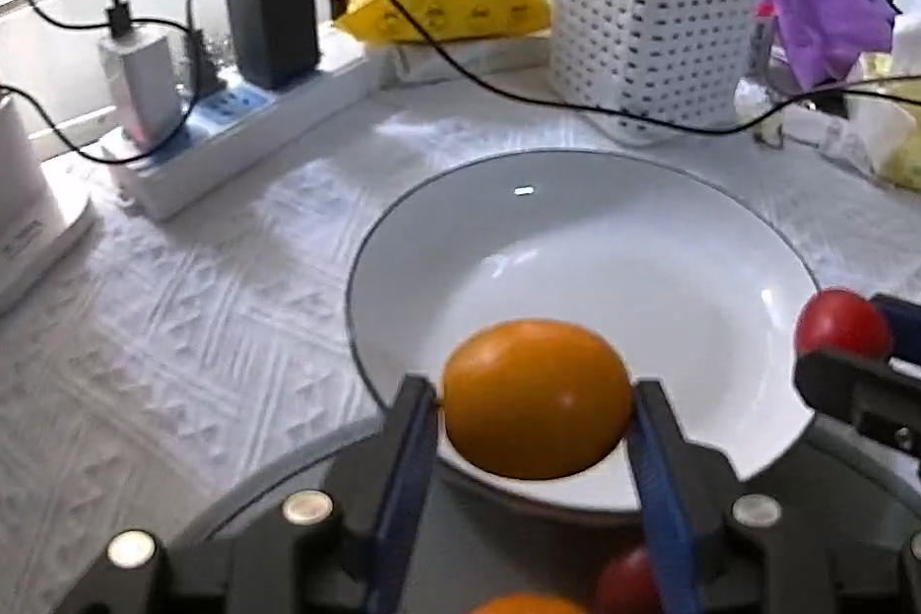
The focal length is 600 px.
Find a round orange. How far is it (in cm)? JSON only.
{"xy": [536, 398], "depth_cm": 10.0}
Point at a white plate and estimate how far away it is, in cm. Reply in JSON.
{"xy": [590, 240], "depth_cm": 27.0}
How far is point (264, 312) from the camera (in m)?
0.23
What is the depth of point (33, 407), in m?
0.18
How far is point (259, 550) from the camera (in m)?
0.06
